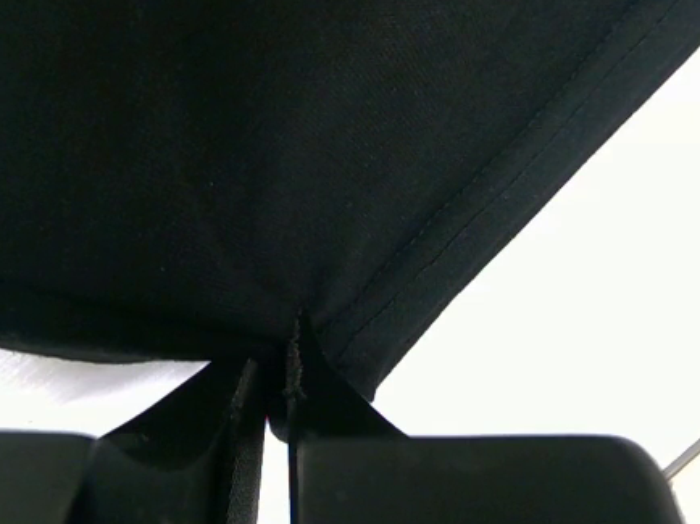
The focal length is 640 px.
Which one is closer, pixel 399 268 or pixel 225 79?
pixel 225 79

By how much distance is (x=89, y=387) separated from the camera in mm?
132

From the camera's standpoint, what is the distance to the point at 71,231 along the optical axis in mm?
109

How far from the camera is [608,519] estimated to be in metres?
0.03

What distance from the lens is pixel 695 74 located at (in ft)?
0.62

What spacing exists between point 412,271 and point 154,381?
67mm

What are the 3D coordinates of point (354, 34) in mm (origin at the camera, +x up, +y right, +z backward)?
(43, 1, -119)

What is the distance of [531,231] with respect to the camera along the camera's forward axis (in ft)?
0.61

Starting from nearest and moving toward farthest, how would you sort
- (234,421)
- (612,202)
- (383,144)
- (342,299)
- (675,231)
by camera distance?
(234,421) < (383,144) < (342,299) < (612,202) < (675,231)

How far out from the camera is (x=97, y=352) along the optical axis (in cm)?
12.2

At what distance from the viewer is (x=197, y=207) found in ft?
0.39

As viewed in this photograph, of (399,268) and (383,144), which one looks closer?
(383,144)

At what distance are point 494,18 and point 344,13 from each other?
36 millimetres

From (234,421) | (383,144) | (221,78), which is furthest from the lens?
(383,144)

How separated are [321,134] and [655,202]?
14.1 cm

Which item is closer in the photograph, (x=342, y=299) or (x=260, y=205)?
(x=260, y=205)

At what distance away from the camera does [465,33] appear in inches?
5.15

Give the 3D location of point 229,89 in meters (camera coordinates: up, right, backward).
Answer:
(0.031, -0.022, -0.111)

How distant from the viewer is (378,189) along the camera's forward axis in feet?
0.47

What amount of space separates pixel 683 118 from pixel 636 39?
53mm

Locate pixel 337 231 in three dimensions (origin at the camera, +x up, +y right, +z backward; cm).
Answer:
(0.7, -0.3, -14.3)

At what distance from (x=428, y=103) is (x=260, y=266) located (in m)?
0.05

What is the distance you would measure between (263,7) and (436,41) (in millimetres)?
39
